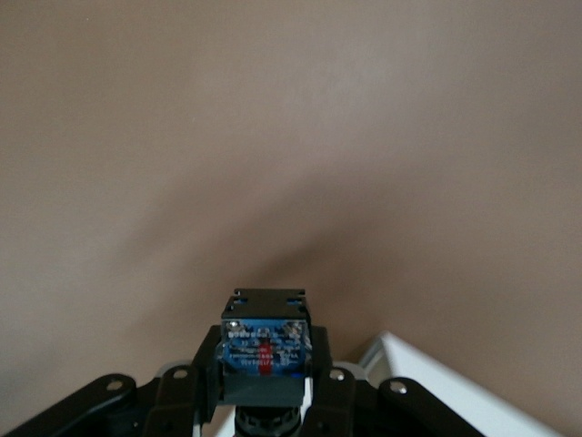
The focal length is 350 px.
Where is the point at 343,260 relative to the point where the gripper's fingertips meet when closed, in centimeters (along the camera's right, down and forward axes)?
(6.9, -1.2, 24.8)

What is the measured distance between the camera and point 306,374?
134 mm

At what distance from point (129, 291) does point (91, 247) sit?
0.07 meters

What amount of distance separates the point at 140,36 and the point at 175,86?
0.205ft

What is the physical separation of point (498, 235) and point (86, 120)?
0.49 m

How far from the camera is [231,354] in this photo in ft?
0.44

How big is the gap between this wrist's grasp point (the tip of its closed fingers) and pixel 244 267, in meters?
0.27

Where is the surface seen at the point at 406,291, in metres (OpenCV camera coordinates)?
(0.134, 0.084, 0.413)

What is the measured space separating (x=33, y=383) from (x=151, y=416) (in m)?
0.55

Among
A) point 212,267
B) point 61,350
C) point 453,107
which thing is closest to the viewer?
point 453,107

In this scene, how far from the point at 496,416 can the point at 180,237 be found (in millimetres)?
409

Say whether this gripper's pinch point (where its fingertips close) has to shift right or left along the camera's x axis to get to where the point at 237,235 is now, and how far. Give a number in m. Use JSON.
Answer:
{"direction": "left", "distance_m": 0.055}

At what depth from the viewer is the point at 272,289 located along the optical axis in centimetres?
16.1

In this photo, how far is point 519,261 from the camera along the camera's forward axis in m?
0.39

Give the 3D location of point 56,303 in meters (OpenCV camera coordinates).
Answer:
(-0.311, 0.110, 0.458)

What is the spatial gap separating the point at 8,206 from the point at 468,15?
1.863 ft

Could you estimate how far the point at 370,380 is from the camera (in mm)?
394

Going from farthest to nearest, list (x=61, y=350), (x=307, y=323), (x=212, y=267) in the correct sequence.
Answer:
(x=61, y=350) > (x=212, y=267) > (x=307, y=323)

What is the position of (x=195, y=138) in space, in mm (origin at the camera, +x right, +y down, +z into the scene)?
(-111, -91, 397)

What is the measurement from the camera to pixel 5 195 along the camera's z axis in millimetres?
433

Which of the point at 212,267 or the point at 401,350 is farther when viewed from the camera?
the point at 212,267

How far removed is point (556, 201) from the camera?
0.38 meters

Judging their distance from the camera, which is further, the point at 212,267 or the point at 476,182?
the point at 212,267

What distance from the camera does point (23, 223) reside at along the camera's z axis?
43.9 cm

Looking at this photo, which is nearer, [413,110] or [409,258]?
[413,110]

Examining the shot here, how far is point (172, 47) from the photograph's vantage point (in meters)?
0.38

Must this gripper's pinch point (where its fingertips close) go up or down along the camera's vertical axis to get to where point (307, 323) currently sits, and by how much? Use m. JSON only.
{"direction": "up", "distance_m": 0.019}
